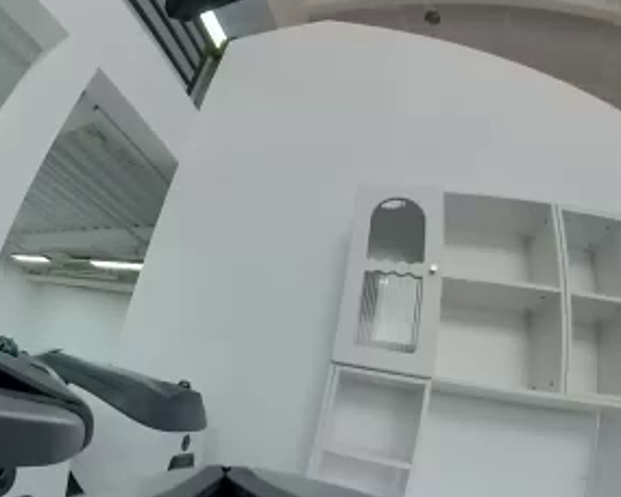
- viewer distance to pixel (x=46, y=142): 1.07m.
- more distant: pixel (x=33, y=129) or pixel (x=75, y=118): Pixel (x=75, y=118).
- estimated depth of pixel (x=351, y=171): 1.64m.
- pixel (x=486, y=107) rearward offset from pixel (x=88, y=62): 0.43m.
